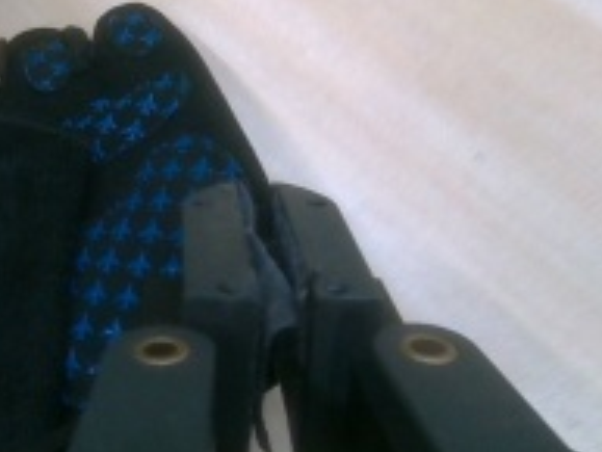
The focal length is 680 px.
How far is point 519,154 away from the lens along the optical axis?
15.3 cm

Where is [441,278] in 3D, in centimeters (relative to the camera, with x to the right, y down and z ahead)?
(2.7, 1.0, 14.1)

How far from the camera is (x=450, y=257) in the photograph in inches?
5.62

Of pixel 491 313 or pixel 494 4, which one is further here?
pixel 494 4

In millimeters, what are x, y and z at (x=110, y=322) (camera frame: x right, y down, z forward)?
(-30, 15, 104)

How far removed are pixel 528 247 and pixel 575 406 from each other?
3.1cm

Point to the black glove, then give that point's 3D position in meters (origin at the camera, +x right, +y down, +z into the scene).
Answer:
(45, 207), at (-0.045, -0.003, 0.115)

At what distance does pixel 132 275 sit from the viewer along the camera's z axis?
0.355 feet

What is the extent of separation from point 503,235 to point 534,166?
0.02 metres

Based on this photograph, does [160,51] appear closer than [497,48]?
Yes

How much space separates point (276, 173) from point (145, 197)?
42mm

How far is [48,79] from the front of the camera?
14.7 centimetres

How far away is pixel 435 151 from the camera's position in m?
0.15

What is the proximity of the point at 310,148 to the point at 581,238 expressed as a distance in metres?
0.06

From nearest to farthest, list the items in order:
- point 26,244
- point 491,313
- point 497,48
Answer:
point 26,244 < point 491,313 < point 497,48

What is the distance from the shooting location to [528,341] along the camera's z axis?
0.444 ft

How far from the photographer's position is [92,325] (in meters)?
0.10

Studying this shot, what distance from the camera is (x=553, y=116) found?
15.7 centimetres
